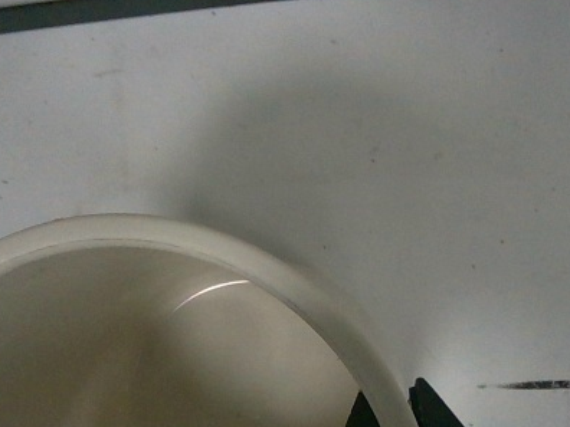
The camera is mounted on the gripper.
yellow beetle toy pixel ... yellow beetle toy not found
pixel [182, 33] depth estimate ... 20.1 cm
